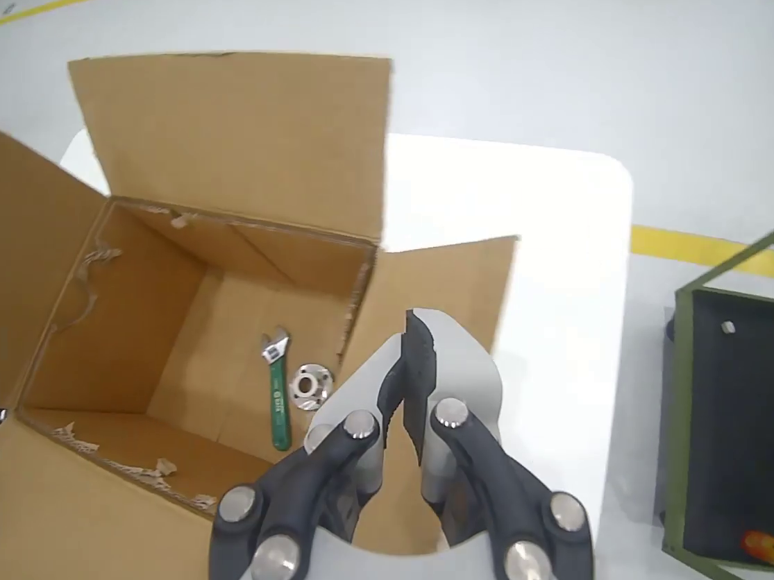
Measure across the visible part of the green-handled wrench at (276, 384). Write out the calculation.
Actual size ≈ 13.9 cm
Edges: (275, 337), (278, 450)
Size in the image = √((278 - 275)² + (450 - 337)²) = 113 px
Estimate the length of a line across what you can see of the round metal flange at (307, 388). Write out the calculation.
Actual size ≈ 5.7 cm
Edges: (295, 404), (325, 367)
Size in the image = √((325 - 295)² + (404 - 367)²) = 48 px
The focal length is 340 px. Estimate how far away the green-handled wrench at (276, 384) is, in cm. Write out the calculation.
Distance = focal length · actual size / size in the image = 340 · 13.9 / 113 = 41.8 cm
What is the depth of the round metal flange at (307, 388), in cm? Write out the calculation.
Distance = focal length · actual size / size in the image = 340 · 5.7 / 48 = 40.4 cm
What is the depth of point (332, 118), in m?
0.22
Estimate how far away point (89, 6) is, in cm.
178.9
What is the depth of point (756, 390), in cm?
75.8
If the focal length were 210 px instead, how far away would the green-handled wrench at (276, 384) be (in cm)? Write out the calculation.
Distance = focal length · actual size / size in the image = 210 · 13.9 / 113 = 25.8 cm
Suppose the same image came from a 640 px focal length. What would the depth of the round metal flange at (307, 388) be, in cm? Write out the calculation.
Distance = focal length · actual size / size in the image = 640 · 5.7 / 48 = 76.0 cm
